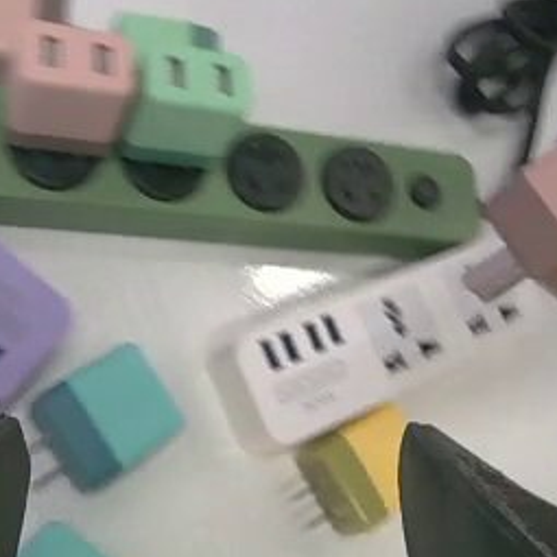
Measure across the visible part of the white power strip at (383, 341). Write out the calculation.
Real span: about 4.8 cm
Endpoints: (358, 288), (407, 390)
Span in the image = sqrt((407 - 358)^2 + (390 - 288)^2) = 113 px
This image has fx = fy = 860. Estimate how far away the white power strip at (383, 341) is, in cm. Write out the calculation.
Distance from the camera = focal length * real span / span in the image = 860 * 4.8 / 113 = 36.5 cm
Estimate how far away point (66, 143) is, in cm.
32.1
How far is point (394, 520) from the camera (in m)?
0.382
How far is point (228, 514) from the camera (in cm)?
35.5
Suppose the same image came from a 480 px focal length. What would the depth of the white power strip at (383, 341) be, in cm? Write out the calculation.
Distance from the camera = focal length * real span / span in the image = 480 * 4.8 / 113 = 20.4 cm
